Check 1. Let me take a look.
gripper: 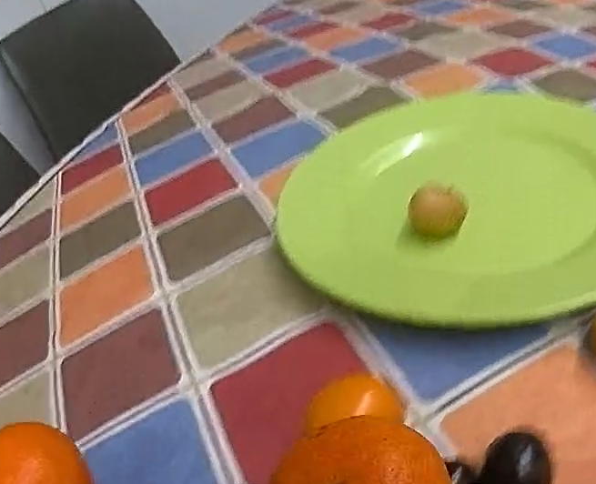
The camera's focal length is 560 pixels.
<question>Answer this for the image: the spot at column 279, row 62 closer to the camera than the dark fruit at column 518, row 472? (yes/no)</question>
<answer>no</answer>
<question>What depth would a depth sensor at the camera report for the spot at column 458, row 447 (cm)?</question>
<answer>18.2 cm</answer>
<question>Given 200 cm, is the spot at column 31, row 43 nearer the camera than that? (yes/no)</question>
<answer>yes</answer>
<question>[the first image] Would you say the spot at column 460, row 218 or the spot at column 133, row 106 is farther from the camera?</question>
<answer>the spot at column 133, row 106</answer>
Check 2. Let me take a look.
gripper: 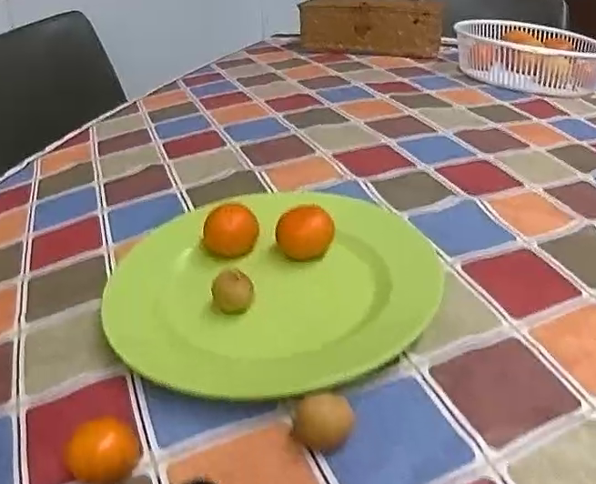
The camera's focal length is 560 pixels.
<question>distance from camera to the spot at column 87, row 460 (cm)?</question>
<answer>23.1 cm</answer>
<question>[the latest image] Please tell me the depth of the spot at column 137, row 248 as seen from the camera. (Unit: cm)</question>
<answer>39.0 cm</answer>
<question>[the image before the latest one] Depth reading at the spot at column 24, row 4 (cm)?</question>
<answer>97.7 cm</answer>
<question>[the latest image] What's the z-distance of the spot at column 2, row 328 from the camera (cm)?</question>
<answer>35.7 cm</answer>
